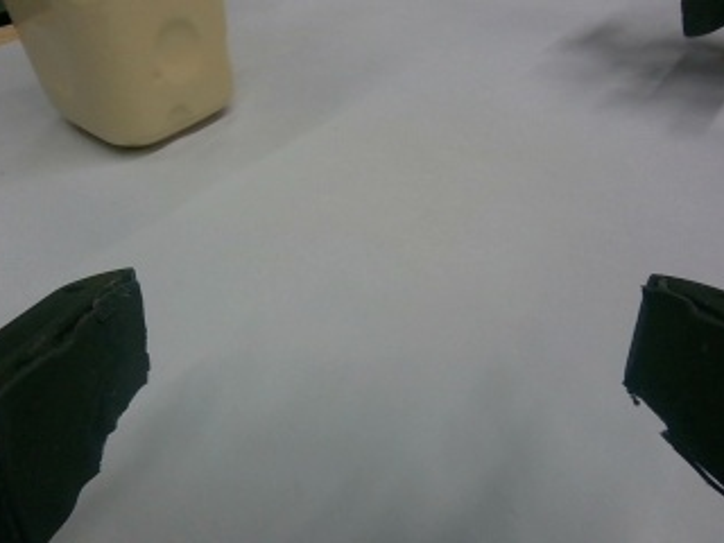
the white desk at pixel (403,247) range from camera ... 0.21m.
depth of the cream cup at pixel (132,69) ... 0.22m.
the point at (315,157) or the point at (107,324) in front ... The point at (107,324).
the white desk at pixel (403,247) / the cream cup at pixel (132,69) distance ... 0.15m.
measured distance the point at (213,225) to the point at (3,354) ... 0.16m.
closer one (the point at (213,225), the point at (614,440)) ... The point at (614,440).
